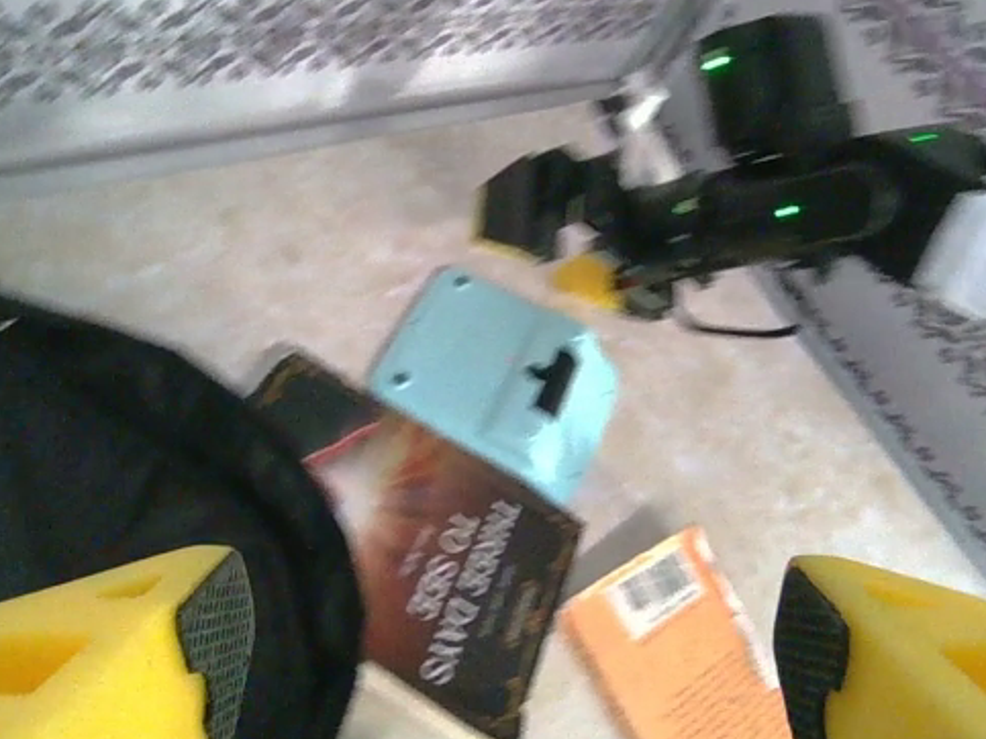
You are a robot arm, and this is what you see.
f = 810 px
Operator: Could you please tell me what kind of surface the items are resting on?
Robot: A pale, mottled beige surface
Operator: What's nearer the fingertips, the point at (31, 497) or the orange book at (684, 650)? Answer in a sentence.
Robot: The point at (31, 497) — that one's closer.
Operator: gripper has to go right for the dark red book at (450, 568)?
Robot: No
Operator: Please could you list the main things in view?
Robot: Books, light blue plate-like object, black robot arm, large black rounded object, yellow gripper fingers, patterned walls
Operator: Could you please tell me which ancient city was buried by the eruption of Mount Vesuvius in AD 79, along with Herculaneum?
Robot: Pompeii was buried by the eruption of Mount Vesuvius in AD 79.
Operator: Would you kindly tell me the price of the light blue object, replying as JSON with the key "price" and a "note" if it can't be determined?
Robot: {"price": null, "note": "The price can't be told from the photo."}
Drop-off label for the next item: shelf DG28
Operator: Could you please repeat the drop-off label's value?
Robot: DG28
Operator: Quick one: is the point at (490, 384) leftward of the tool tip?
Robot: Yes
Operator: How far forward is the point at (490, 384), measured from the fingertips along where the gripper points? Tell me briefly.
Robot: Around 35.4 cm forward.
